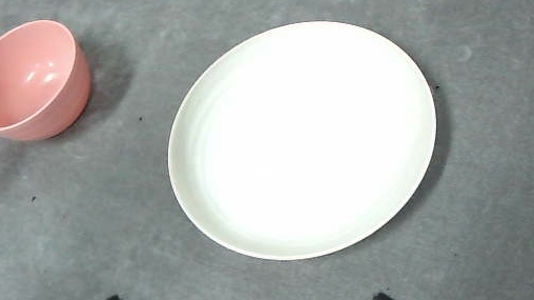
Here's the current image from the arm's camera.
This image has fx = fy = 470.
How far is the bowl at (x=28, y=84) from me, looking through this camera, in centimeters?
48.2 cm

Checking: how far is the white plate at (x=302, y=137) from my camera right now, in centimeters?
37.3 cm

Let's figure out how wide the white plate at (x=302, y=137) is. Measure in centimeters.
20.1 cm

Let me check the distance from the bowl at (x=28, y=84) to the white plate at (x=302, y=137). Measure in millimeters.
293 mm

